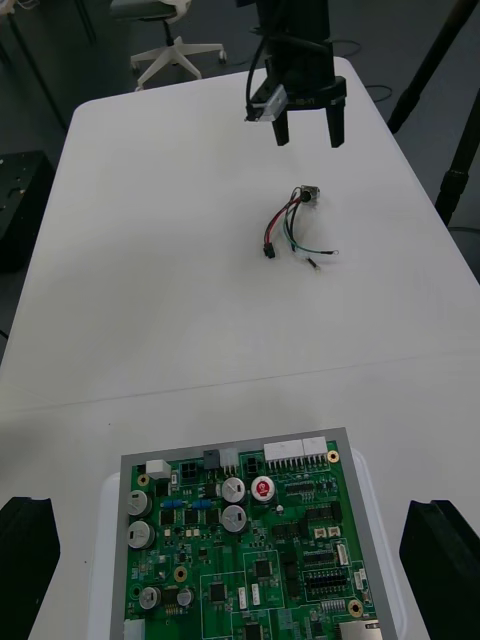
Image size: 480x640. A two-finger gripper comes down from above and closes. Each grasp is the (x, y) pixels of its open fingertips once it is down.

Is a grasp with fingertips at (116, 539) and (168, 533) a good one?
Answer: Yes

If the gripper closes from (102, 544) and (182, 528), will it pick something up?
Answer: Yes

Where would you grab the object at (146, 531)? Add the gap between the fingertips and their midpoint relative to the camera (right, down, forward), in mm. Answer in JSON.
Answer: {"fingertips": [[118, 535], [167, 537]], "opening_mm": 40, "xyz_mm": [-71, 167, 301]}

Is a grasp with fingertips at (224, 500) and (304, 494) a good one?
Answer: No

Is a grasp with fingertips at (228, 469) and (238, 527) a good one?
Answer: No

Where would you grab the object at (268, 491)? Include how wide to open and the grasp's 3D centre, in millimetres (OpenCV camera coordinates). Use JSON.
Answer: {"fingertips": [[258, 463], [269, 521]], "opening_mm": 43, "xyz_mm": [23, 134, 307]}

